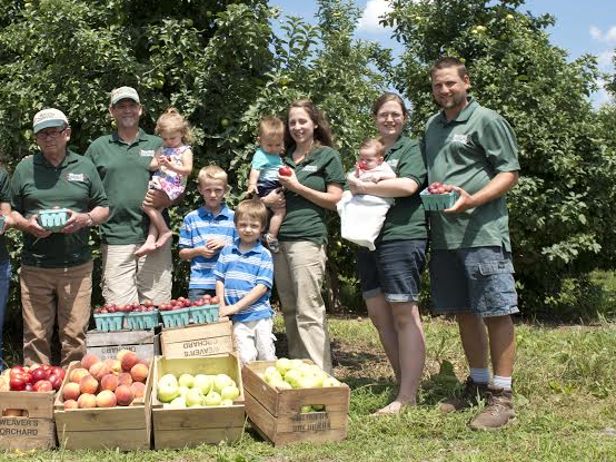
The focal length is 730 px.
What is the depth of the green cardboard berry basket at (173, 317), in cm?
540.6
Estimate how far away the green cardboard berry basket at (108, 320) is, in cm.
542.6
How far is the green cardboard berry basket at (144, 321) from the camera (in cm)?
545.3
